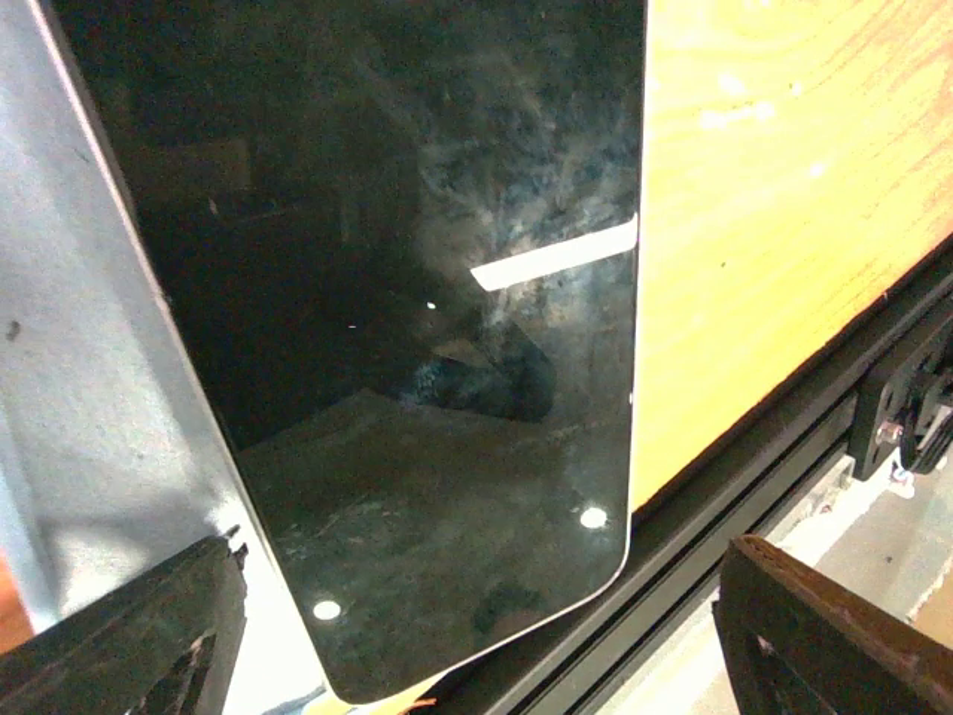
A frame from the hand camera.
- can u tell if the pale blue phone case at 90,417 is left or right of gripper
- Left.
